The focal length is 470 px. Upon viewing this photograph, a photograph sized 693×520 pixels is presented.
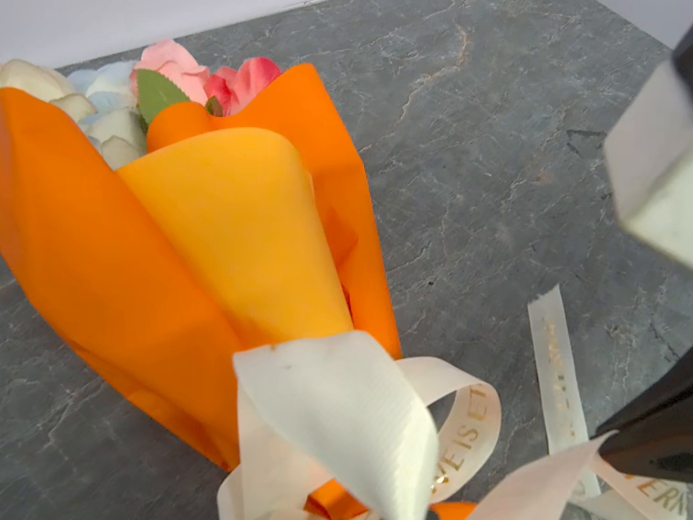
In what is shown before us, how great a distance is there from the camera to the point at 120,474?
24.0 cm

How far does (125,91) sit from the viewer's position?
308 mm

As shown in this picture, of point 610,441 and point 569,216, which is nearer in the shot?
point 610,441

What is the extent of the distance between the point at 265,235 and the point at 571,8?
53.9 centimetres

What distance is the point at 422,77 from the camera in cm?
45.0

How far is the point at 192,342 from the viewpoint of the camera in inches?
7.61

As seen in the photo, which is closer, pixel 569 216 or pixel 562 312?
pixel 562 312

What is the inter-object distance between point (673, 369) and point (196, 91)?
294 mm

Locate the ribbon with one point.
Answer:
(337, 414)

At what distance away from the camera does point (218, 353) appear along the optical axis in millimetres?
192

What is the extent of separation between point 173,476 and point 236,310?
0.316ft

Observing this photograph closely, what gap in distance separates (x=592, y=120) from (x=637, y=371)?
9.78 inches

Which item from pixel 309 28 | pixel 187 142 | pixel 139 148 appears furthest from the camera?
pixel 309 28

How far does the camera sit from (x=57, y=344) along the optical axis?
27.9cm

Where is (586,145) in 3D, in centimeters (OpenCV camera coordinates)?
(21.9, -9.7, 40.7)

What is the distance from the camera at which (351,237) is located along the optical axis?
0.855 ft

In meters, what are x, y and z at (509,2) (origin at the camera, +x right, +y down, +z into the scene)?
(0.197, -0.288, 0.552)

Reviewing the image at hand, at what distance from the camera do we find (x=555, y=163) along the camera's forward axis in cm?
39.1
